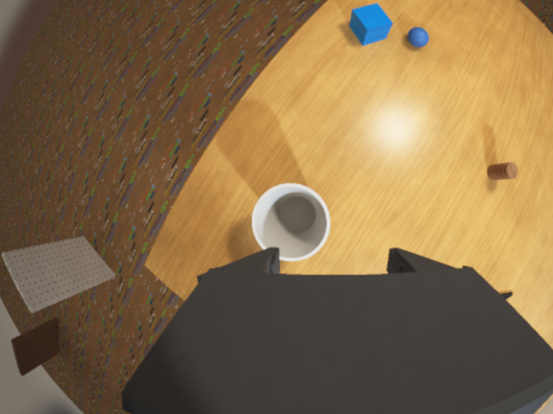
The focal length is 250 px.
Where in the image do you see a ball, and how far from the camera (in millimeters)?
(418, 36), 243 millimeters

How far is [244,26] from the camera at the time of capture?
4.090ft

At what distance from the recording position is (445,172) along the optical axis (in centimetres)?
27.9

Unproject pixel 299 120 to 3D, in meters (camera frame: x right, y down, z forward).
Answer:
(0.028, -0.113, 0.308)

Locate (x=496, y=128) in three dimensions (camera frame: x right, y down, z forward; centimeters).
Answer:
(32.9, -11.8, 25.6)

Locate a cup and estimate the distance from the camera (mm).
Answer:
(291, 221), 315 mm

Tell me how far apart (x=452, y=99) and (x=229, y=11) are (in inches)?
62.92

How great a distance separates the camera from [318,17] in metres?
0.292

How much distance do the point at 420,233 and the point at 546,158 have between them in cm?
29.8

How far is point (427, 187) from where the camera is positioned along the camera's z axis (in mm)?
285

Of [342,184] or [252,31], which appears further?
[252,31]

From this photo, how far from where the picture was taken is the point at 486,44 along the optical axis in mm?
242

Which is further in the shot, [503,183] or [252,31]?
[252,31]

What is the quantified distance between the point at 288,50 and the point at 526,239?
48.7 cm

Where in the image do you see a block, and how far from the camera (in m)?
(370,24), 0.243 m

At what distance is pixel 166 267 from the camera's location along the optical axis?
35.8 centimetres

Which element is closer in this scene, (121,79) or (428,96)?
(428,96)

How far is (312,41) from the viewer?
0.297 metres

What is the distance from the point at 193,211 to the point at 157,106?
53.91 inches

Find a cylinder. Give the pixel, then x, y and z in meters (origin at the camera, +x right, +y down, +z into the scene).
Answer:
(502, 171), at (0.296, -0.045, 0.228)

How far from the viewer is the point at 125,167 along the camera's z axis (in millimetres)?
1440
